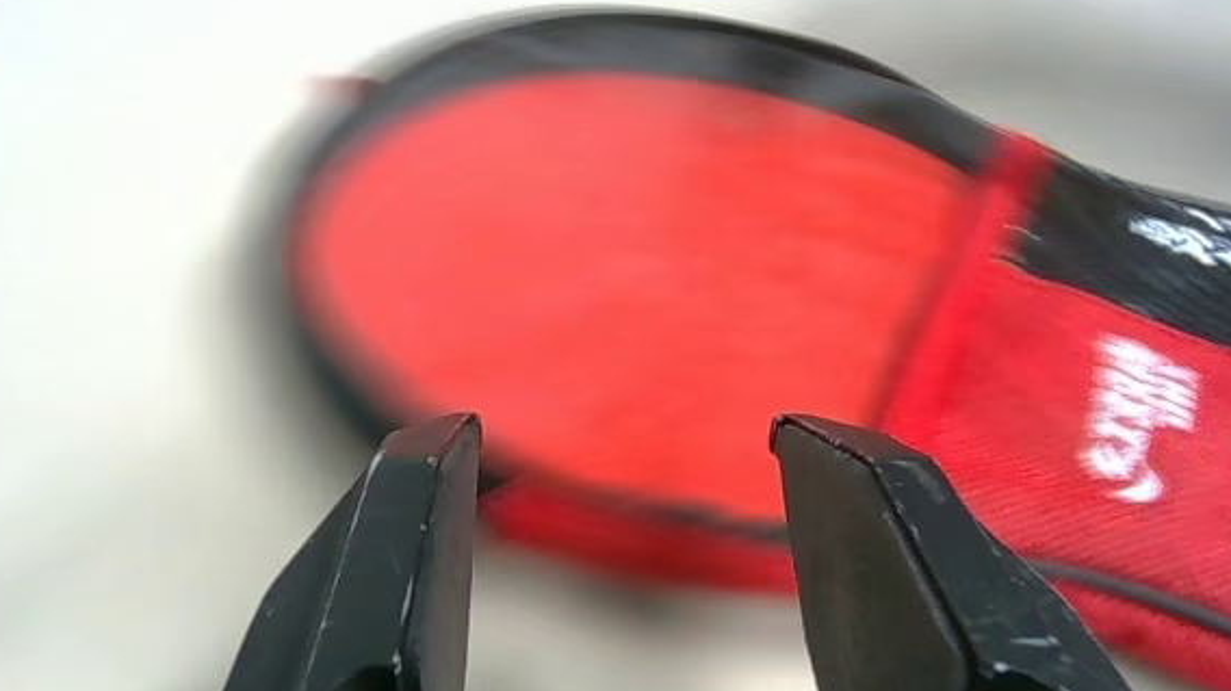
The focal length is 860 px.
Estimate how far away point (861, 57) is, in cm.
26.7
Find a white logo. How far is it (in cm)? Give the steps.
Pixel: (1145, 393)
Edges: (1090, 414), (1191, 430)
Size in pixels = √((1191 - 1090)² + (430 - 414)²) = 102 px
Physical size ≈ 2.0 cm
Depth = focal length × physical size / size in pixels = 860 × 2.0 / 102 = 16.9 cm
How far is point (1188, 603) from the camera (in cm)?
15.1
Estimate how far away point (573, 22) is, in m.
0.271
